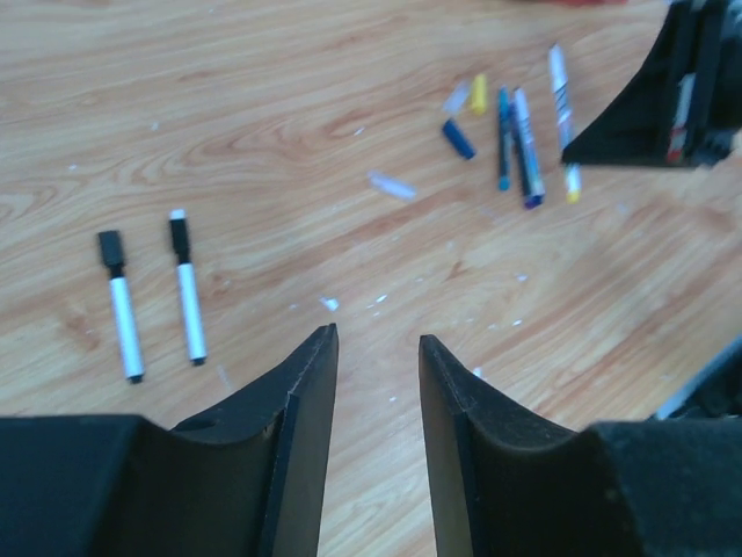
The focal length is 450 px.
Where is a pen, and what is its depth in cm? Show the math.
Position in the image: (111, 250)
Endpoints: (108, 232), (134, 382)
Size in pixels = √((134 − 108)² + (382 − 232)²) = 152 px
Real size ≈ 10.2 cm
Distance from the camera = focal length × real size / size in pixels = 450 × 10.2 / 152 = 30.2 cm
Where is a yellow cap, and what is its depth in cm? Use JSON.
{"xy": [478, 101], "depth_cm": 44.4}
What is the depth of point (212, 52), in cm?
37.6
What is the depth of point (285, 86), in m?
0.390
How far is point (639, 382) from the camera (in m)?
0.421
